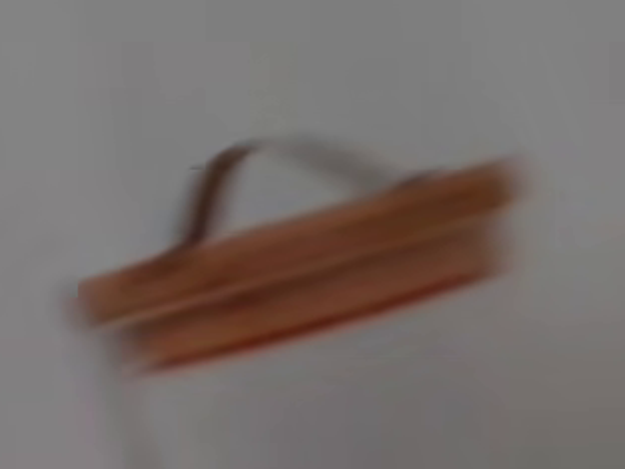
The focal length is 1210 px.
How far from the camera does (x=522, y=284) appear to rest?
1.232 ft

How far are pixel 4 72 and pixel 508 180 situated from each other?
16.6cm

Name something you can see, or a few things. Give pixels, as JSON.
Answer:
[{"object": "blurred wooden lid", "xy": [298, 258]}]

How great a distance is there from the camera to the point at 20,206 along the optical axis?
0.39m

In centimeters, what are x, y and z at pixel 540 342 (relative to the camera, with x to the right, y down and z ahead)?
(6.8, 3.2, 37.3)

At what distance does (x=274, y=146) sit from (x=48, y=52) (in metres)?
0.09

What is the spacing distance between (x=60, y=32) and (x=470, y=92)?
0.14 meters

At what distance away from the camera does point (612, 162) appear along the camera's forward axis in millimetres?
363

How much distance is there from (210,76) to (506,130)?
0.10m

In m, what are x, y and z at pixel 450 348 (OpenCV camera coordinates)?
(0.041, 0.034, 0.375)

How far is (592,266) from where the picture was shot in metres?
0.37

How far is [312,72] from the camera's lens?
15.05 inches

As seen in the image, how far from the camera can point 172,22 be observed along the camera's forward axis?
1.285 feet

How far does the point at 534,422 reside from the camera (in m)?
0.37

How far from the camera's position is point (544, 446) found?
36.9 cm
